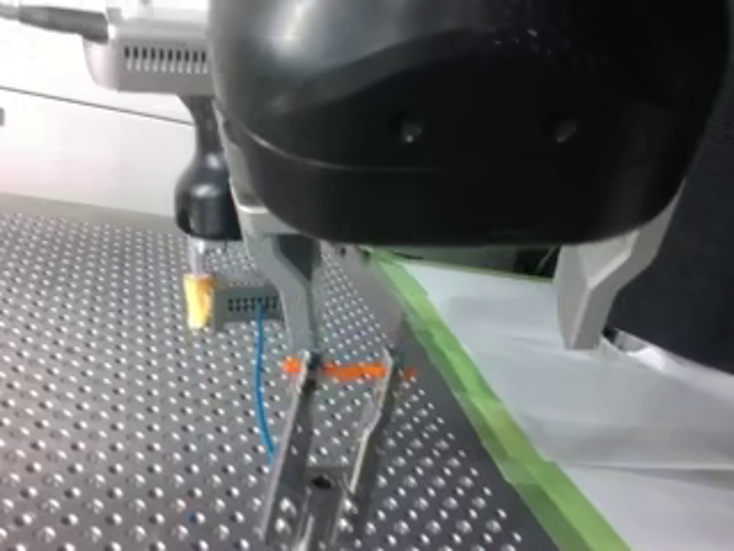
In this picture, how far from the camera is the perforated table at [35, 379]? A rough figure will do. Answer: ~45 centimetres.
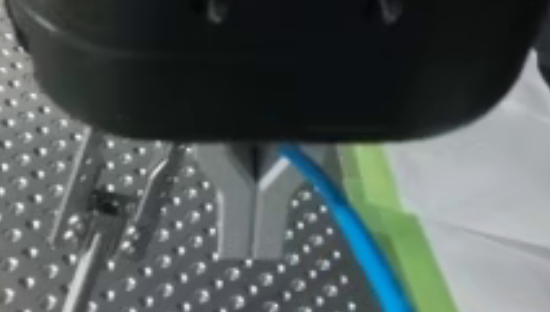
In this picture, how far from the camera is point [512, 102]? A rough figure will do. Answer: ~80 centimetres.
